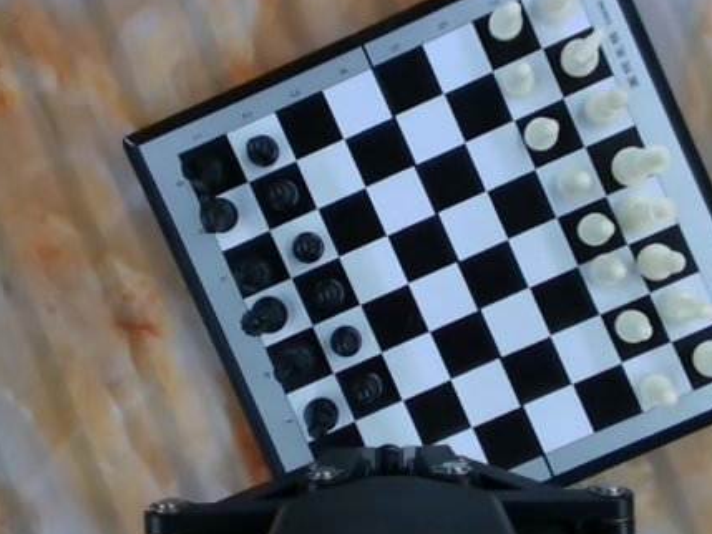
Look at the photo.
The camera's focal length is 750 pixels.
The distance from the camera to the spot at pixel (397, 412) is 31.8 cm.
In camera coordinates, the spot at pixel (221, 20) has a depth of 33.4 cm.
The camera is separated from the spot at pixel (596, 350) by 31.1 cm.
